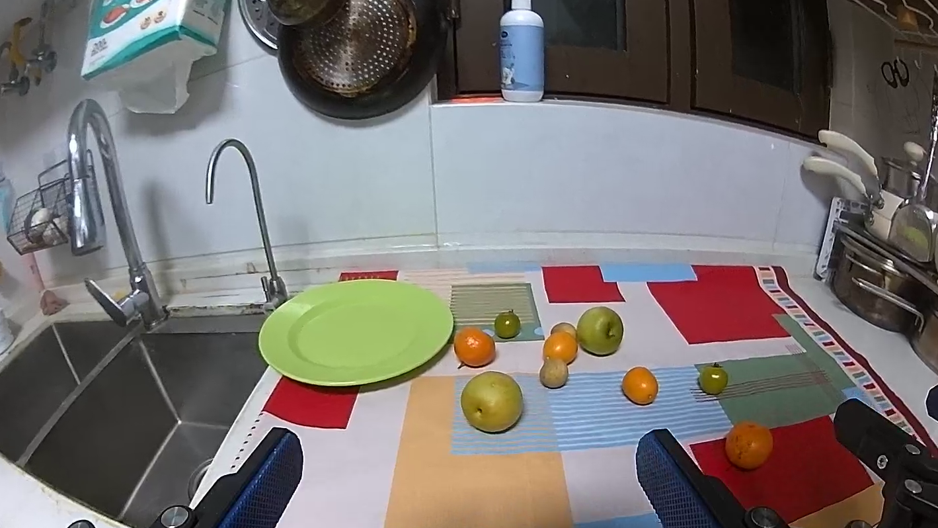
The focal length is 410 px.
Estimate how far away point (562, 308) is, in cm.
49.7
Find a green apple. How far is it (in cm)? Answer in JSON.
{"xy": [599, 331], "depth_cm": 38.7}
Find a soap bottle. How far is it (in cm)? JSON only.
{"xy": [522, 44], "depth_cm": 44.2}
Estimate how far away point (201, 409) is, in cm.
57.8
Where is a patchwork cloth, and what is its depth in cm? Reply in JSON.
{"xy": [480, 489], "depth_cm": 27.2}
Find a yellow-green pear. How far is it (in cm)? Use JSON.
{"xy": [492, 401], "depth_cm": 30.1}
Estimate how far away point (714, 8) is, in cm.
42.5
